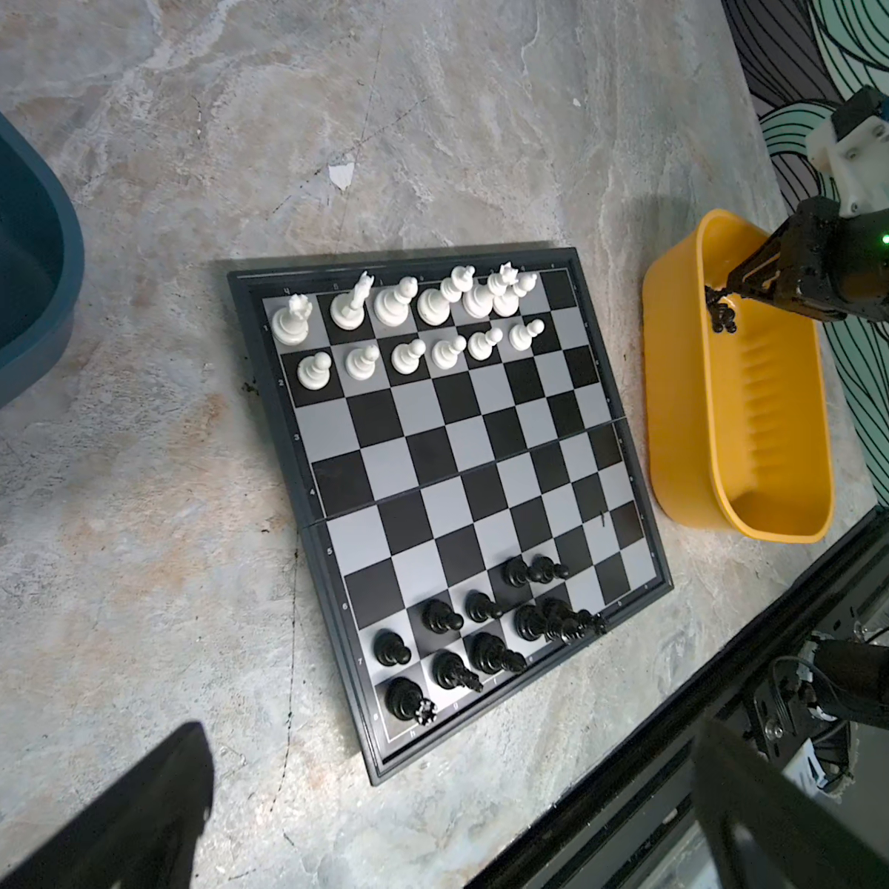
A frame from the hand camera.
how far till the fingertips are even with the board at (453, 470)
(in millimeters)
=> About 199 millimeters.
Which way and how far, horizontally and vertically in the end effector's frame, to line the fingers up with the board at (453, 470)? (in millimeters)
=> Right 5 millimeters, down 51 millimeters.
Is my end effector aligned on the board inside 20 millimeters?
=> no
